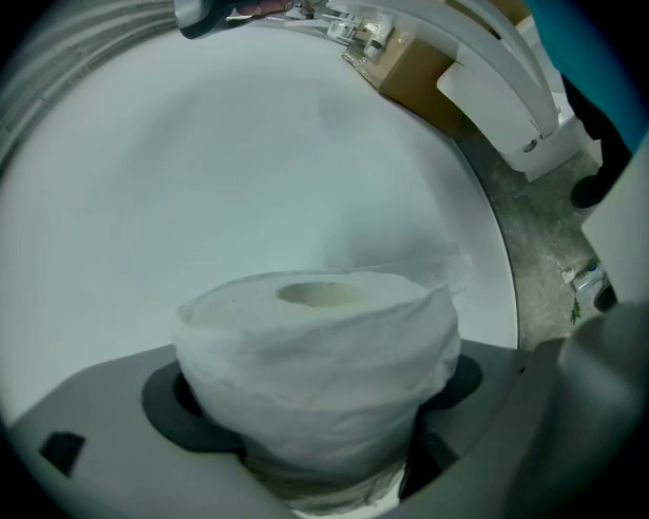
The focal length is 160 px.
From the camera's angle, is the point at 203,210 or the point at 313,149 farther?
the point at 313,149

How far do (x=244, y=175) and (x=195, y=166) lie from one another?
0.251 feet

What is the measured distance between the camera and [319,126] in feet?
0.694

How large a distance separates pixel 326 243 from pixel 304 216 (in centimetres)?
4.2

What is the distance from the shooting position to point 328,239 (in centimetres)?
19.0

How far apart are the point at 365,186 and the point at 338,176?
4.2 centimetres

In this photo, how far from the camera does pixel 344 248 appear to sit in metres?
0.193

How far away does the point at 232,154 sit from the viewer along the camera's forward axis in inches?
6.98

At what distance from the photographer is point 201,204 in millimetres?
161

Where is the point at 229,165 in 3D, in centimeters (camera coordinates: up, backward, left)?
(12.6, -17.3, 12.6)

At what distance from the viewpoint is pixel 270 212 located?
0.179 m

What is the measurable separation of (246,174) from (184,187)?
0.087m

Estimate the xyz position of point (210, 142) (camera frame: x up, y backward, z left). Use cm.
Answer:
(17.4, -17.2, 16.9)

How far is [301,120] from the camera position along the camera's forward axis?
0.207 metres

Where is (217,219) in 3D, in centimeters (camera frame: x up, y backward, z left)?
(4.7, -16.5, 12.7)

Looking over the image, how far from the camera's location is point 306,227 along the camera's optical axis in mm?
186

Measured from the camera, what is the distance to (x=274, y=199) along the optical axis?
0.594 feet

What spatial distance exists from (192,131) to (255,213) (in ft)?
0.663

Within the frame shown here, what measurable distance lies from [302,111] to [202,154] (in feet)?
0.582
